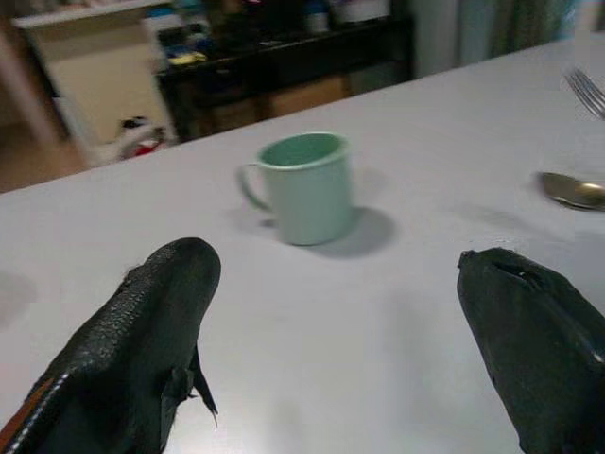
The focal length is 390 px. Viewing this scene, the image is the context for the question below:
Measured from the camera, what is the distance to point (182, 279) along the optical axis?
8.0cm

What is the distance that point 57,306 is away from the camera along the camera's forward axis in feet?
1.088

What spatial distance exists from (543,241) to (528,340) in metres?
0.272

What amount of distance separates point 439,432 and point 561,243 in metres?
0.191

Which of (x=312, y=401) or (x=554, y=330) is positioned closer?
(x=554, y=330)

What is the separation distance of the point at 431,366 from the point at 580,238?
175mm

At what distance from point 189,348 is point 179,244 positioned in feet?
0.078

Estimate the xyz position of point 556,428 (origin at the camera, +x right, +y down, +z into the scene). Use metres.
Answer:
(0.043, 0.034, 0.066)

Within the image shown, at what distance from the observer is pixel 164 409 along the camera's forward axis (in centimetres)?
7.0

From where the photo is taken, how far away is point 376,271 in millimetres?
304

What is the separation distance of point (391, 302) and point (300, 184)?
11.5 cm

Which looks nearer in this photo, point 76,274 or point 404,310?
point 404,310

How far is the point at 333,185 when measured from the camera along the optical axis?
31.8 centimetres

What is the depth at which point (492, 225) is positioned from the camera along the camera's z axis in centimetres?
33.1

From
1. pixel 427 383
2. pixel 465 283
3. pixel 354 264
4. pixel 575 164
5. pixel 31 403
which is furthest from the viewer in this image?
pixel 575 164

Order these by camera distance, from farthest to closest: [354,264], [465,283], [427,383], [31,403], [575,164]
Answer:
[575,164], [354,264], [427,383], [465,283], [31,403]

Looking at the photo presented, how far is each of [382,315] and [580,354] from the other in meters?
0.207

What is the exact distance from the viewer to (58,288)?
0.354 meters

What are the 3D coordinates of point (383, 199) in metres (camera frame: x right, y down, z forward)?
(0.079, -0.030, 0.397)

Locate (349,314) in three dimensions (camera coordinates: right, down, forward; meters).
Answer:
(0.030, 0.060, 0.270)

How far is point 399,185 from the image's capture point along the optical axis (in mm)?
415

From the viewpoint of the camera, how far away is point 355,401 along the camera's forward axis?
0.703 ft

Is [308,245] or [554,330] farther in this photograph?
[308,245]
